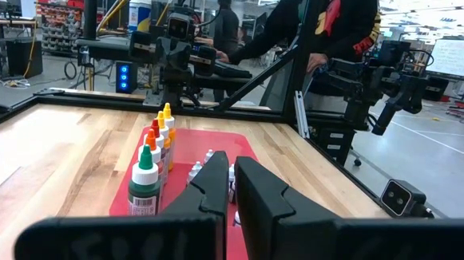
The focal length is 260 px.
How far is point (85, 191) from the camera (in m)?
0.356
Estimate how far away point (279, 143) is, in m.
0.608
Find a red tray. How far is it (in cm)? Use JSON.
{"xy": [196, 141], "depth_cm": 52.9}
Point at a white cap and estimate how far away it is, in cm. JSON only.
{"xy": [145, 177], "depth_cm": 26.6}
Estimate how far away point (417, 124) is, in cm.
343.2
